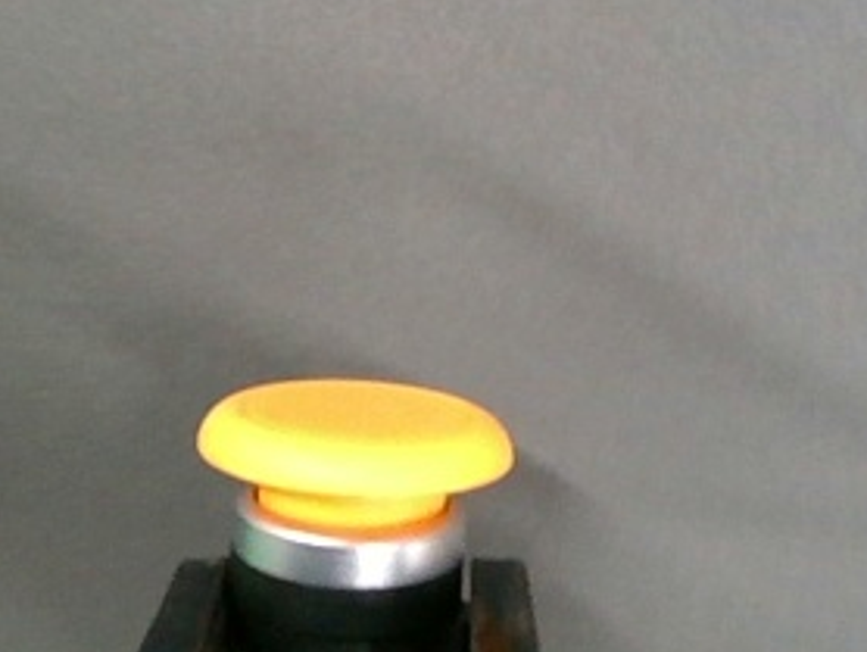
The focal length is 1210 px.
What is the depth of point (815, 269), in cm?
18.4
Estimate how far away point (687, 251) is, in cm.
18.6
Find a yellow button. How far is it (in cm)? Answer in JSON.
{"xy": [344, 453], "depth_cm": 14.1}
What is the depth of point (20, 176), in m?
0.196
